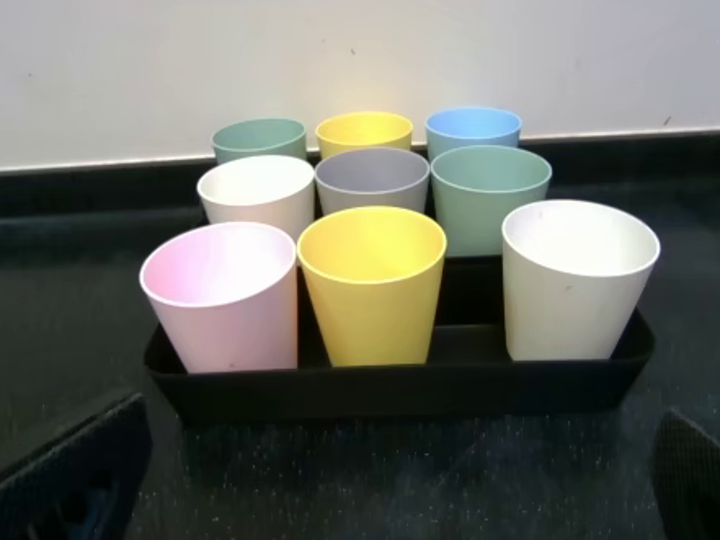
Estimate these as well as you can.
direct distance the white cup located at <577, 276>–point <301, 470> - 16.4 centimeters
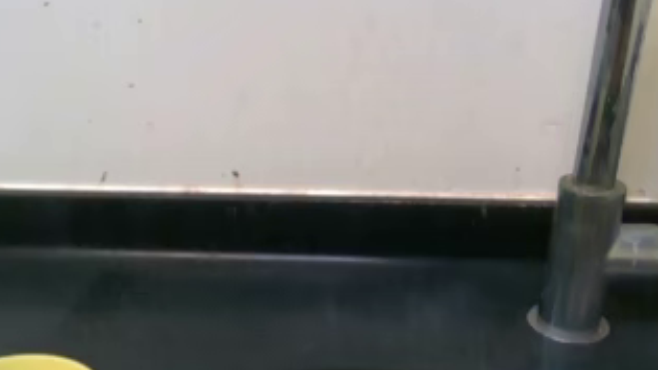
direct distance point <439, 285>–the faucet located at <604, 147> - 15.4 centimeters
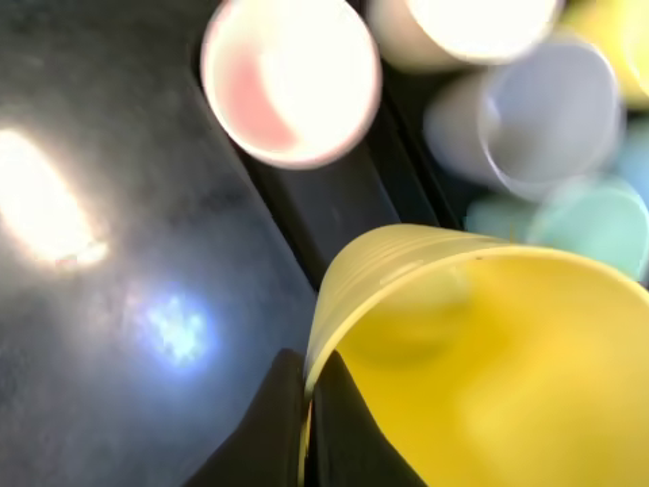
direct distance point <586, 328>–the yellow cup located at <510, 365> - 2.9 centimeters
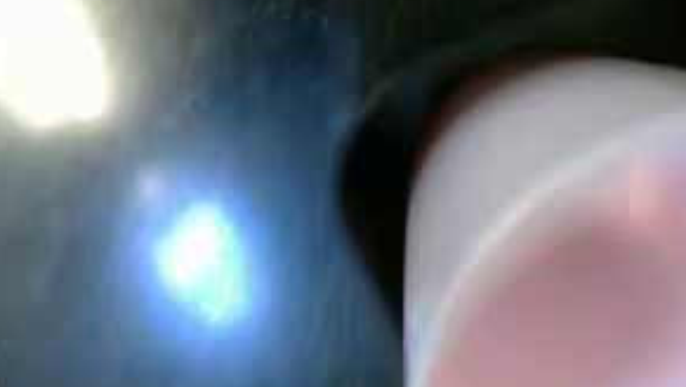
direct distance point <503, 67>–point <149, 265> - 9.1 centimeters
